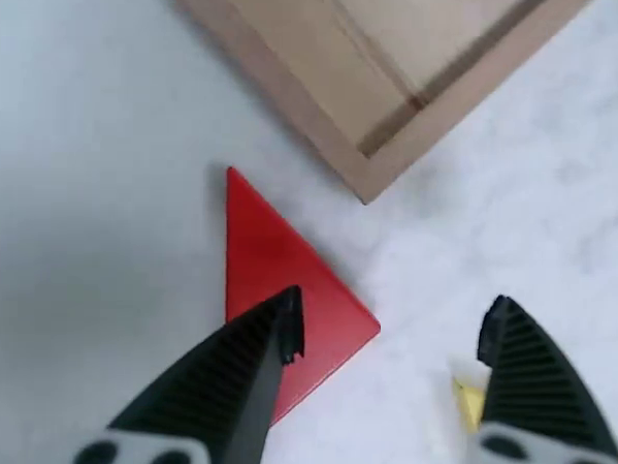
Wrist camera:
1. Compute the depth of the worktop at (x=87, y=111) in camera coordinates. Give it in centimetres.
about 13.9 cm
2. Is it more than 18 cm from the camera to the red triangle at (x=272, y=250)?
no
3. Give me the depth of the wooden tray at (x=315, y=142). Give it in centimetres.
about 14.2 cm
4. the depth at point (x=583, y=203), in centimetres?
about 15.3 cm
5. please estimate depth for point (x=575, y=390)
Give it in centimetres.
about 8.7 cm
